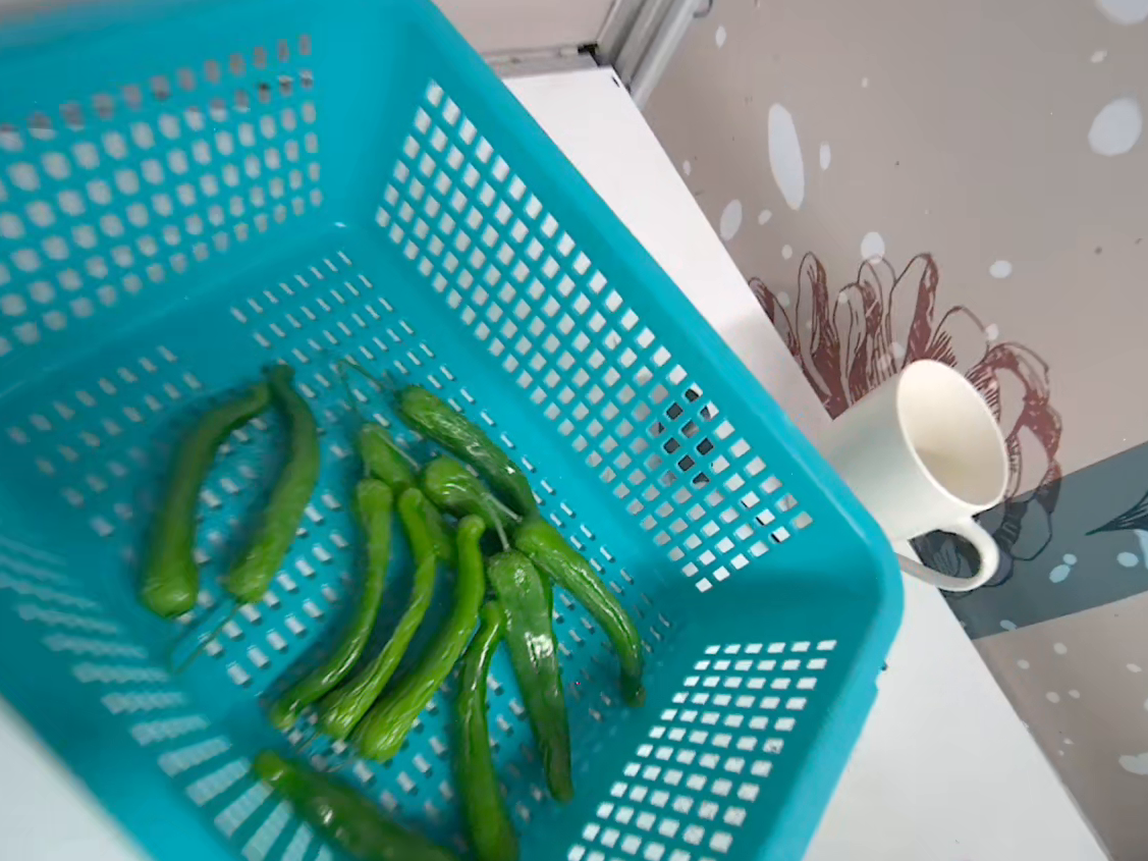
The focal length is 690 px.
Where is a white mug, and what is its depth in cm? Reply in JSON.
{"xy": [911, 482], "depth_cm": 34.6}
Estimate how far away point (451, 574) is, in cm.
30.8
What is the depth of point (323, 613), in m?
0.291
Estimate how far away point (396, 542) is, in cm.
30.5
